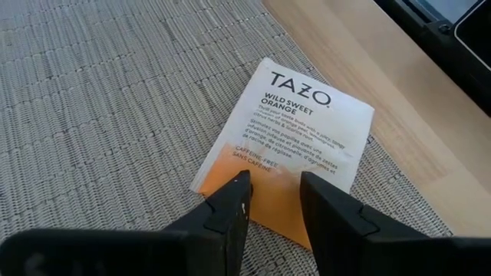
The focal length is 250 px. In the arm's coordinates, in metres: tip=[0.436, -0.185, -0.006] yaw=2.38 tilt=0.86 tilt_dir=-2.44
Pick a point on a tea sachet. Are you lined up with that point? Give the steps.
Tea sachet: pixel (294, 131)
Where the gripper would land if lowered straight down: (270, 183)
Error right in the picture: about 0.010 m
Error up in the picture: about 0.020 m
Picture right, in the arm's axes = (cos(yaw), sin(yaw)) = (cos(2.38), sin(2.38)) = (-0.724, 0.690)
Picture up, in the arm's axes = (-sin(yaw), cos(yaw)) = (-0.690, -0.724)
Move = error right * picture right + error up * picture up = 0.010 * (-0.724, 0.690) + 0.020 * (-0.690, -0.724) = (-0.021, -0.008) m
Target = tip + move = (0.436, -0.185) + (-0.021, -0.008) = (0.415, -0.193) m
Distance to move = sqrt((-0.021)^2 + (-0.008)^2) = 0.022 m
Lined up (within 0.02 m)? 0.022 >= 0.02, so no
